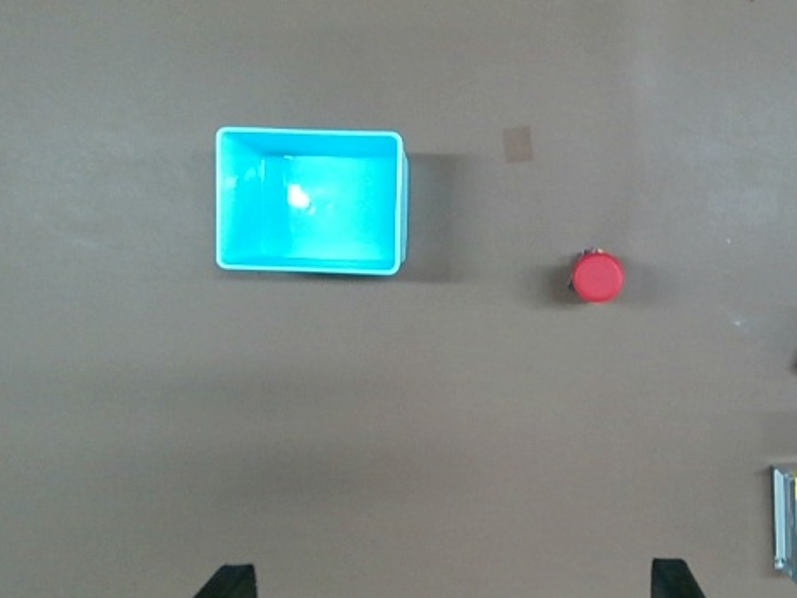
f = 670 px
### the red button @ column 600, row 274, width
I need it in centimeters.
3.8 centimeters wide.

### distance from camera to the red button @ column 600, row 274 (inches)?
I'd estimate 19.8 inches.

